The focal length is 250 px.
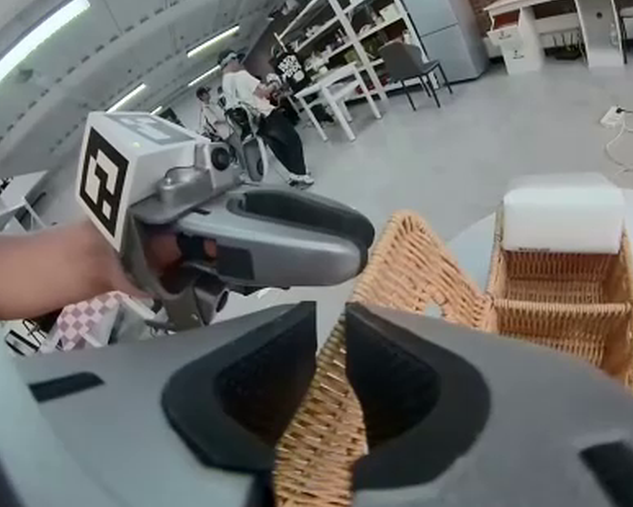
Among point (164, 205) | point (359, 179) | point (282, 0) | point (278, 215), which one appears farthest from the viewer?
point (282, 0)

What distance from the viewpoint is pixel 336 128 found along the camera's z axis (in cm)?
346.7

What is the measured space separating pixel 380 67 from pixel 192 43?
13.730 feet

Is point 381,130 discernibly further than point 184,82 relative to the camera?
No

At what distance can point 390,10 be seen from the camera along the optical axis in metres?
1.90

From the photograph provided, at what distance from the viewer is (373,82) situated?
3066 mm

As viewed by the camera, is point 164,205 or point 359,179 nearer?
point 164,205

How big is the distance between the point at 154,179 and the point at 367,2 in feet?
13.09

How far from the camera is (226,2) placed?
9.186 ft

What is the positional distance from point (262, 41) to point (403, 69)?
4.62 meters

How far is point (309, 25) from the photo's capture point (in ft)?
11.02

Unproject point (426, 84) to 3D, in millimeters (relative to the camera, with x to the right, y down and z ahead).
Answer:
(1397, -2042, 2393)

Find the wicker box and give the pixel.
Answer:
(565, 295)

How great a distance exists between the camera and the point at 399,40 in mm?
2267

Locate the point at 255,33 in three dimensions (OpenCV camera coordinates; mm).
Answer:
(-1602, -5206, 4324)

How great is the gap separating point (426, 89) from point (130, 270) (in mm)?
3379

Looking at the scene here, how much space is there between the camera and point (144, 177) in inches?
4.52

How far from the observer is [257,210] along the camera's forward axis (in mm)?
171
